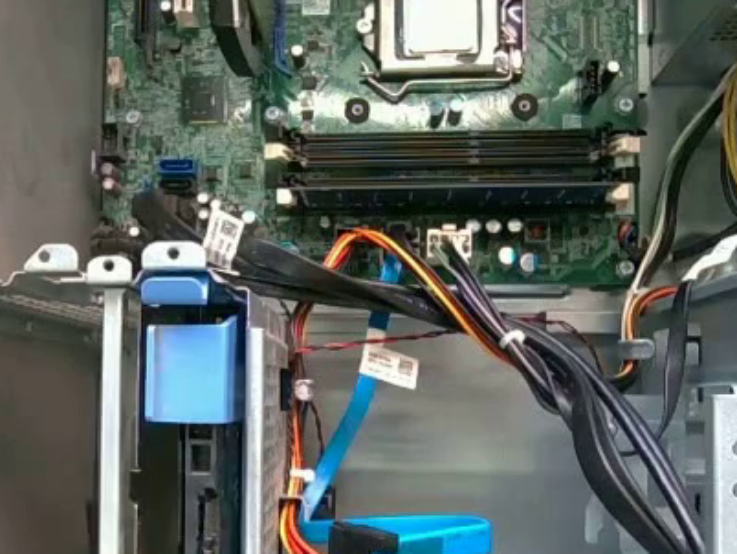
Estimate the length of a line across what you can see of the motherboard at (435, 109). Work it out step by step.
Actual size ~ 24.3 cm
Edge pixels: (105, 109), (640, 109)
Size in the image = 640 - 105 = 535 px
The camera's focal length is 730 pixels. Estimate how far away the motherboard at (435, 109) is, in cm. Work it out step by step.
Distance from the camera = focal length * actual size / size in the image = 730 * 24.3 / 535 = 33.2 cm
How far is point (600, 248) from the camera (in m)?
0.320
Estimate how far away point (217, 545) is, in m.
0.200
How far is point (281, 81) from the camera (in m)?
0.334
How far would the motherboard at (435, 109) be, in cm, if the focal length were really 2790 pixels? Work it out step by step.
Distance from the camera = focal length * actual size / size in the image = 2790 * 24.3 / 535 = 126.7 cm
